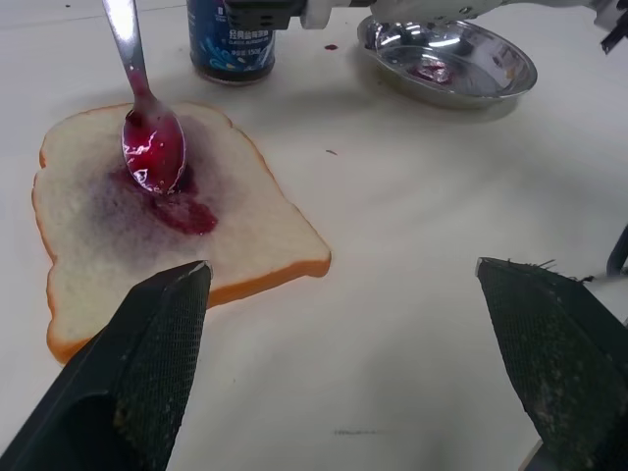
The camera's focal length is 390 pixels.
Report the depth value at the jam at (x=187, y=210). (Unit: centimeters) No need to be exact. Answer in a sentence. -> The jam at (x=187, y=210) has a depth from the camera of 17cm.
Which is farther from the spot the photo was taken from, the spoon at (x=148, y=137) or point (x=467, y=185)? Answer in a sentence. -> Given the spoon at (x=148, y=137) and point (x=467, y=185), the farther one from the lens is point (x=467, y=185).
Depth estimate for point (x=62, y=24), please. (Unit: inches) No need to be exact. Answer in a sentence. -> Point (x=62, y=24) is at a depth of 11in.
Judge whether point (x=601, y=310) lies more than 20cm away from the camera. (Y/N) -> N
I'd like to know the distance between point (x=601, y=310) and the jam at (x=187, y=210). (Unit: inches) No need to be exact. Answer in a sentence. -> The real-world distance between point (x=601, y=310) and the jam at (x=187, y=210) is approximately 6in.
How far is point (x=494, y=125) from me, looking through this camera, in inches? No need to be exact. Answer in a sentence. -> From where the picture was taken, point (x=494, y=125) is about 11in away.
